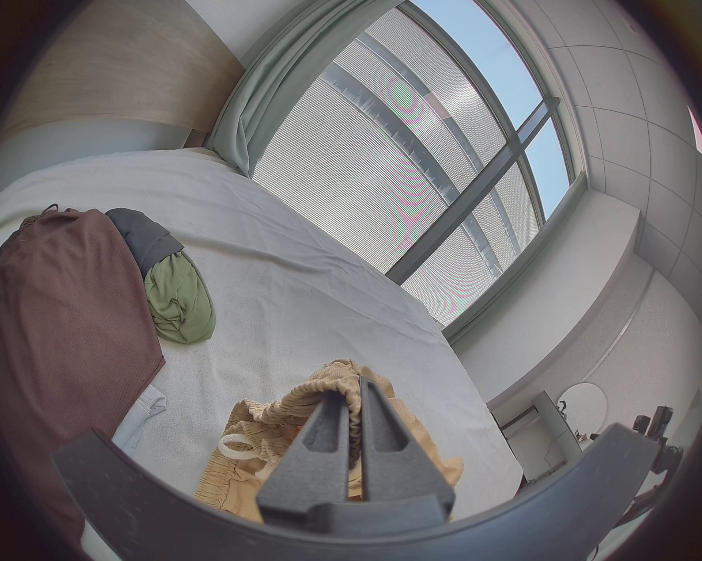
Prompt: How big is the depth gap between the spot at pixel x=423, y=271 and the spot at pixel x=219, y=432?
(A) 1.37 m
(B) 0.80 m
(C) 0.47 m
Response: A

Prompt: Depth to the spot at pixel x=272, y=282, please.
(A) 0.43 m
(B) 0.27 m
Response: A

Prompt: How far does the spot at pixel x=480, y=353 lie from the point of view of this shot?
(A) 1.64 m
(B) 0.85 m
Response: A

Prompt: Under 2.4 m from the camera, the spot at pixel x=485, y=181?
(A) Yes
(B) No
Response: A

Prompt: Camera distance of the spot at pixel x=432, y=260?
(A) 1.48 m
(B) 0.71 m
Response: A

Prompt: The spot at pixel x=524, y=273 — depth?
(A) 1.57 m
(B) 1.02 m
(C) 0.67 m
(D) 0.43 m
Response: A

